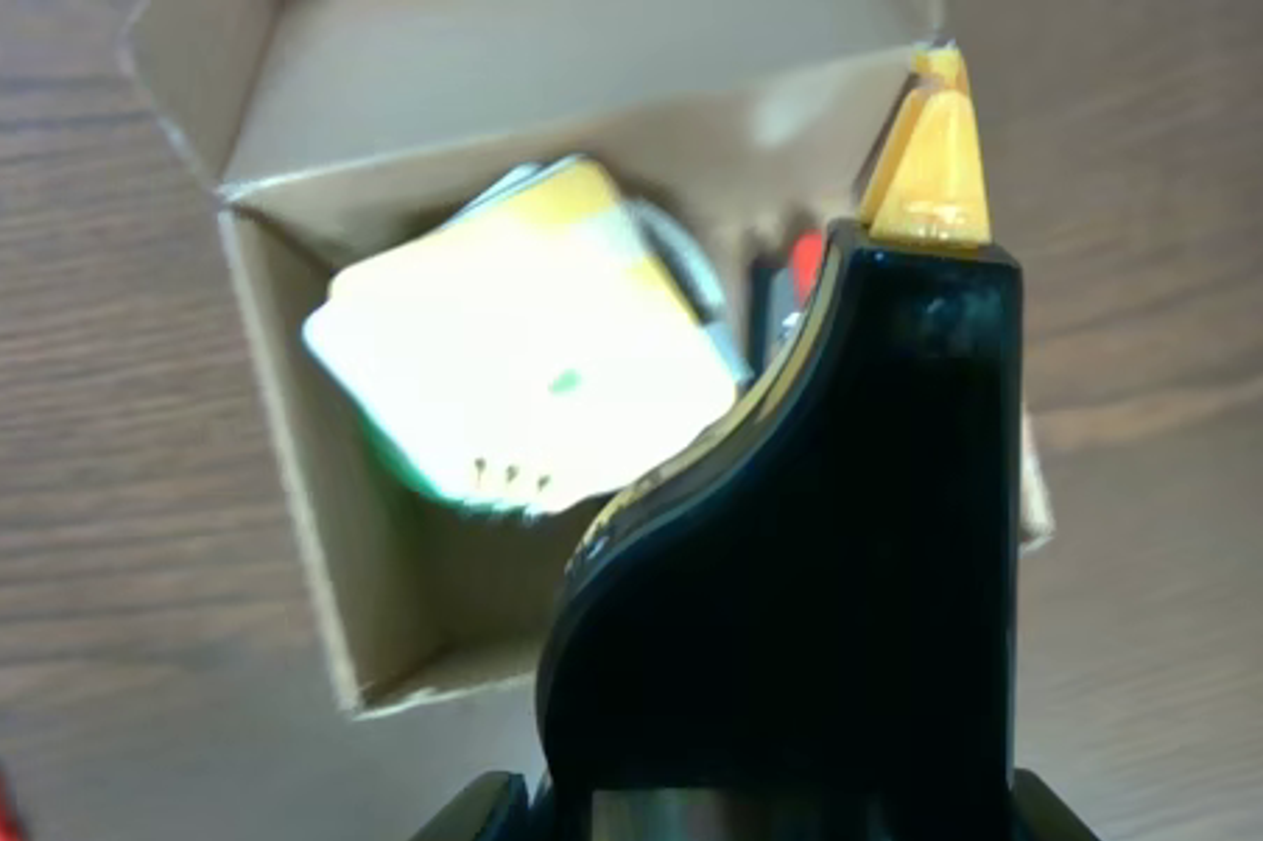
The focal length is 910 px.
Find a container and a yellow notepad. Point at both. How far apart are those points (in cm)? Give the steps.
Container: at (356, 604), depth ≈ 24.2 cm
Yellow notepad: at (523, 333), depth ≈ 23.2 cm
Gap across the image ≈ 8.5 cm
Depth gap = 24.2 − 23.2 = 1.0 cm
Straight-line distance = √(gap across the image² + depth gap²) = √(8.5² + 1.0²) = 8.6 cm
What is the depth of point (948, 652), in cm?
7.2
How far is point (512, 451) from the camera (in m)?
0.230
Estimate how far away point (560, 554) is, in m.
0.329
